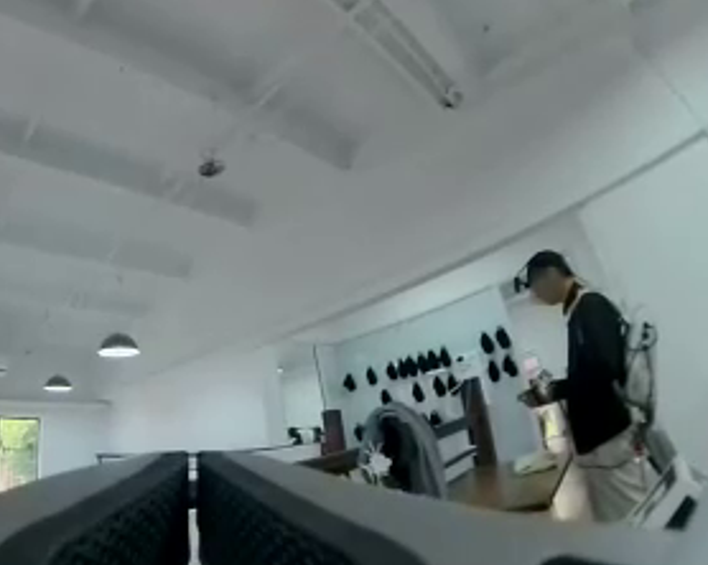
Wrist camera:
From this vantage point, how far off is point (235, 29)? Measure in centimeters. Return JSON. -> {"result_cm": 229.1}
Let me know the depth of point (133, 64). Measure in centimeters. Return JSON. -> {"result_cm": 206.5}
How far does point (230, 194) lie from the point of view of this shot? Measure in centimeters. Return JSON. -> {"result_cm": 400.5}
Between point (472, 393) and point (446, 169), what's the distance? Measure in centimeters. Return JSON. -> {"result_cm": 190.7}
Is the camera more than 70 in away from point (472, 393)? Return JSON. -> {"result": true}
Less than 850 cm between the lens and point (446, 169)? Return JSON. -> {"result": true}
